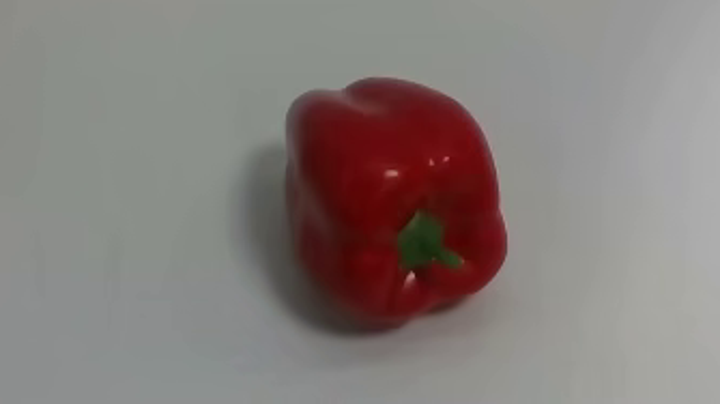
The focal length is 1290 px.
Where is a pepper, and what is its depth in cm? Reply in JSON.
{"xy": [392, 203], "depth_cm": 42.0}
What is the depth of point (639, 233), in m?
0.49
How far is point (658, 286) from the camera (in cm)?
47.1
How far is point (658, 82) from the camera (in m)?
0.54
